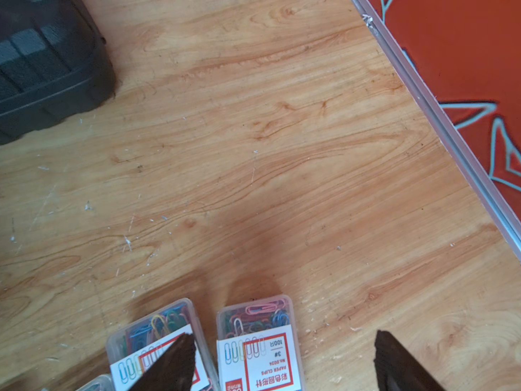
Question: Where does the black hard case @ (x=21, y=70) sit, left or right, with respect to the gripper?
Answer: It's left for the black hard case @ (x=21, y=70).

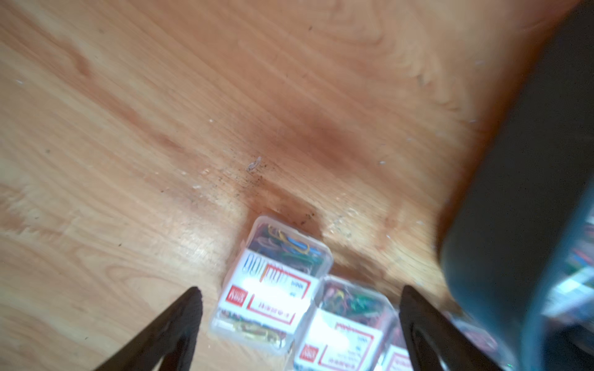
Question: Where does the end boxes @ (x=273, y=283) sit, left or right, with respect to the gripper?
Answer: It's left for the end boxes @ (x=273, y=283).

